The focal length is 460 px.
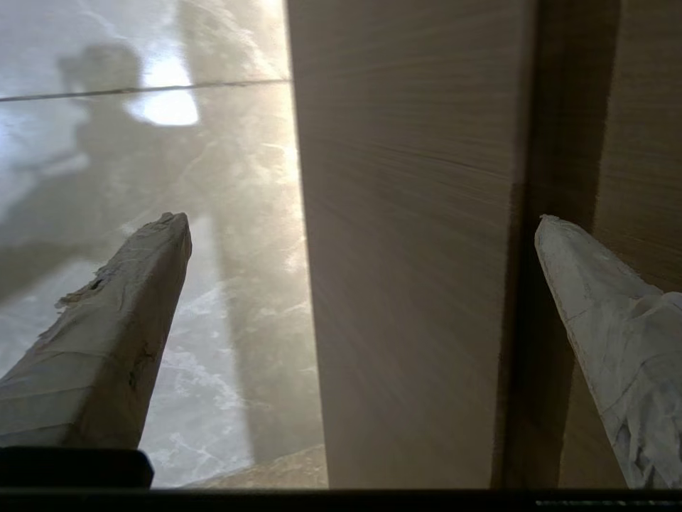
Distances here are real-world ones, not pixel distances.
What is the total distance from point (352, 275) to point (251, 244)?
1.057ft

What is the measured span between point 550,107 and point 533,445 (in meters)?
0.13

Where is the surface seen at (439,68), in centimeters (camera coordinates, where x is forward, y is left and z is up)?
(18.8, -4.0, 7.6)

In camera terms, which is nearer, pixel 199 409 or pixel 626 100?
pixel 626 100

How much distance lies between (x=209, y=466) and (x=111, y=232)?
382 millimetres

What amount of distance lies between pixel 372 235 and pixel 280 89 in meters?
0.36

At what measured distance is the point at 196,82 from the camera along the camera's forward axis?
1.705ft

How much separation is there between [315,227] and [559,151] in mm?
232

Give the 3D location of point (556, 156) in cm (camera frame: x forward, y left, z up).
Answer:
(15.0, -7.0, 3.2)

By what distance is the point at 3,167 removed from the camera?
1.564 feet

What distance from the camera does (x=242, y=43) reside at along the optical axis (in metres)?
0.53

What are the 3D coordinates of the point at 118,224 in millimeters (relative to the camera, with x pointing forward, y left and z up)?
(535, 263, 38)

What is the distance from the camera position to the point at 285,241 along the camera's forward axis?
615 millimetres

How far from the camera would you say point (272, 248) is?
612 mm

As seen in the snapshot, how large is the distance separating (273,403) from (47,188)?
416mm

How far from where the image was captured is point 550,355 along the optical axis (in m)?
0.17

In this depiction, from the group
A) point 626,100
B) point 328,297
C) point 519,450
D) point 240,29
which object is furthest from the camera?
point 240,29

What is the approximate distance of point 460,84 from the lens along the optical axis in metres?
0.18

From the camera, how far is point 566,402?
0.554 feet

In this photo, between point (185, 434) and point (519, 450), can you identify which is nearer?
point (519, 450)

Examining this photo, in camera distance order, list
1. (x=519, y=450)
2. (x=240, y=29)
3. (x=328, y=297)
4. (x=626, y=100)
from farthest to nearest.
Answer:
(x=240, y=29), (x=328, y=297), (x=519, y=450), (x=626, y=100)

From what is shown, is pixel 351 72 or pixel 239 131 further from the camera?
pixel 239 131

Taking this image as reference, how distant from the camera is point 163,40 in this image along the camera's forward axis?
0.49 m
